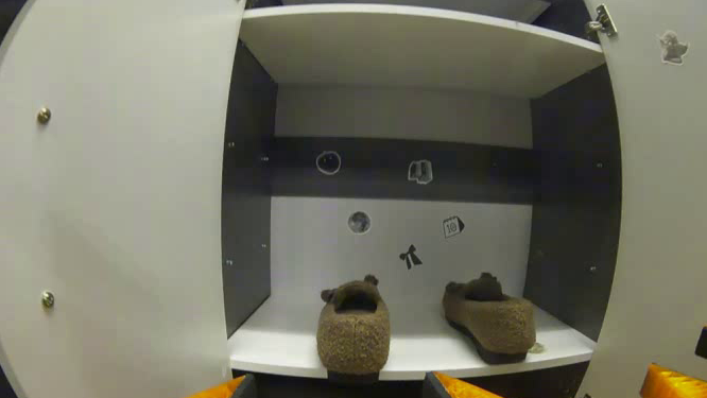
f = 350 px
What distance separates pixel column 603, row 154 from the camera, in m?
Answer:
~0.362 metres.
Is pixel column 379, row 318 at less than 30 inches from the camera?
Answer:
Yes.
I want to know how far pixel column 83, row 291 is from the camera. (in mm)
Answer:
~156 millimetres.
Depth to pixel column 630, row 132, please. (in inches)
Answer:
~11.5 inches.
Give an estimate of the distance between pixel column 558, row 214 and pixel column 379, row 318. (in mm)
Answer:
~358 millimetres.
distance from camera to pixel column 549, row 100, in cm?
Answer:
~49.3 centimetres.
